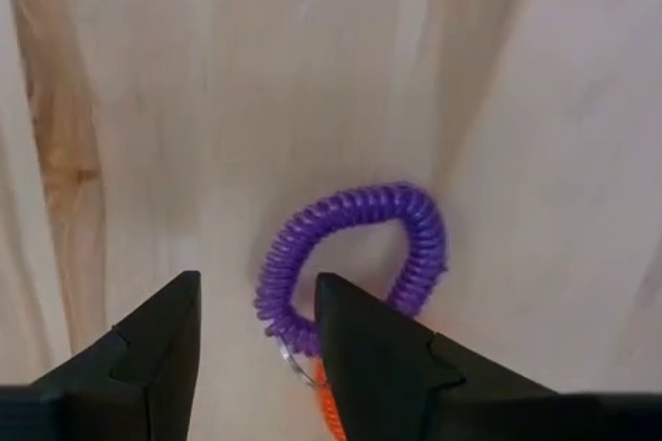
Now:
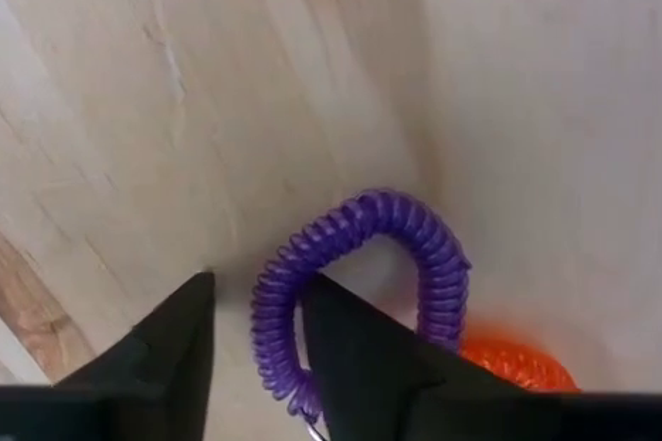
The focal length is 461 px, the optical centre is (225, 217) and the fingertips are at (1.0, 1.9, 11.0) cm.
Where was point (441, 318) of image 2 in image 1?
[407, 298]
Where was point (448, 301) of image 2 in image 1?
[418, 289]
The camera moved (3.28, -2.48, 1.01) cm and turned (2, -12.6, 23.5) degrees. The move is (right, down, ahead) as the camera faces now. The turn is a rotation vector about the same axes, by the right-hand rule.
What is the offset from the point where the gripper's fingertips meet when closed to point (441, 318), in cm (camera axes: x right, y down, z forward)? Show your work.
Match in image 1: (407, 298)
Lens distortion: small
With the camera's turn undone = (407, 298) rotated by (-2, 12.6, -23.5) degrees = (560, 213)
Shift in x = 560 - 441 = 119 px
Pixels from centre = 560 - 225 = 335 px
Depth = (focal length · move right - pixels from centre · move ahead) / shift = (461 · 3.28 - 335 · 1.01) / 119 = (1512.08 - 338.35) / 119 = 1173.73 / 119 = 9.9 cm
Right of the camera = (x - centre x) · depth / focal length = (441 - 225) · 9.9 / 461 = 4.6 cm
Down from the camera = (y - centre y) · depth / focal length = (318 - 217) · 9.9 / 461 = 2.2 cm
Offset = (right, down, depth) - fingertips = (4.6, 2.2, 9.9) - (1.0, 1.9, 11.0) = (3.6, 0.3, -1.1) cm
If I closed now, would that point be between the fingertips? maybe
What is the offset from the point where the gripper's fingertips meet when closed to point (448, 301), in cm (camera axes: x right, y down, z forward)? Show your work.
Match in image 1: (418, 289)
Lens distortion: small
With the camera's turn undone = (418, 289) rotated by (-2, 12.6, -23.5) degrees = (569, 199)
Shift in x = 569 - 448 = 121 px
Pixels from centre = 569 - 225 = 344 px
Depth = (focal length · move right - pixels from centre · move ahead) / shift = (461 · 3.28 - 344 · 1.01) / 121 = (1512.08 - 347.44) / 121 = 1164.64 / 121 = 9.6 cm
Right of the camera = (x - centre x) · depth / focal length = (448 - 225) · 9.6 / 461 = 4.6 cm
Down from the camera = (y - centre y) · depth / focal length = (301 - 217) · 9.6 / 461 = 1.7 cm
Offset = (right, down, depth) - fingertips = (4.6, 1.7, 9.6) - (1.0, 1.9, 11.0) = (3.6, -0.2, -1.4) cm
If I closed now, would that point be between the fingertips? maybe
